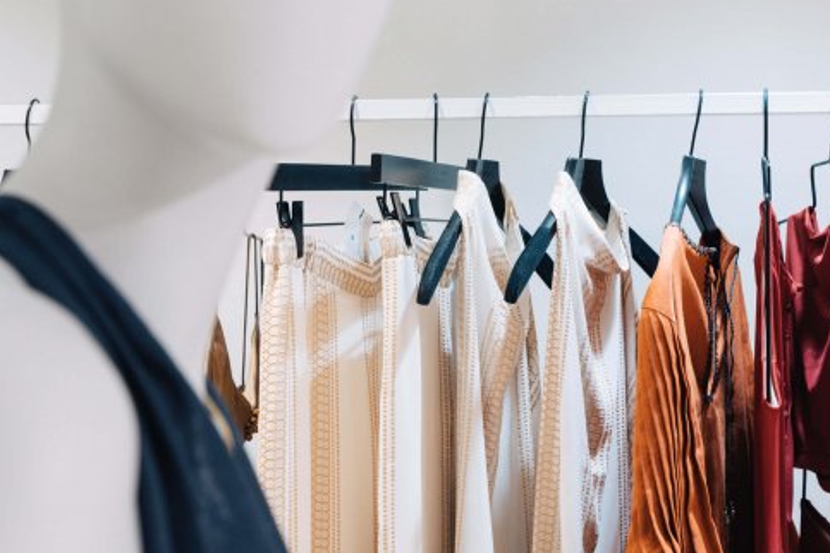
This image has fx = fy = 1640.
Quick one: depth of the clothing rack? 219 centimeters
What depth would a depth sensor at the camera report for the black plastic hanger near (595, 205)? 227 centimeters
